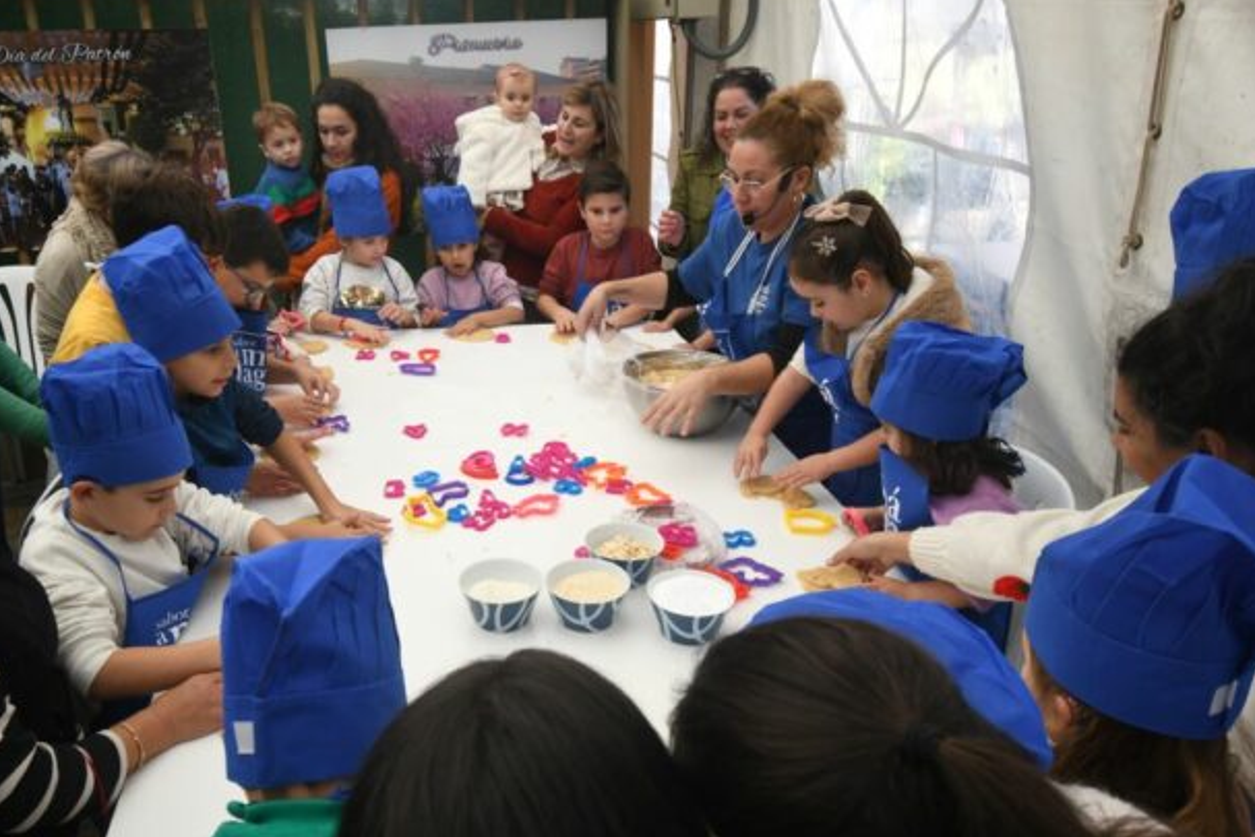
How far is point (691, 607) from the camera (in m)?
1.453
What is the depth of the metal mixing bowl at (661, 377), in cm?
231.7
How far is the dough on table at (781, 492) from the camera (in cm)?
192.2
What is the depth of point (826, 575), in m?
1.586
